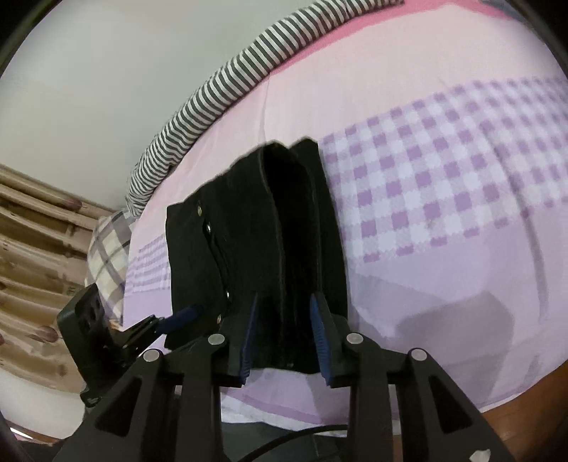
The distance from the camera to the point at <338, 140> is 7.9 inches.
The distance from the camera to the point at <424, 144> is 5.5 inches.
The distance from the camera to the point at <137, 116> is 20.8 inches.
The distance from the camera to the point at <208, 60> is 16.2 inches.
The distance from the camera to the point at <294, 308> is 5.5 inches.
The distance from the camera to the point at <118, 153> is 25.6 inches.
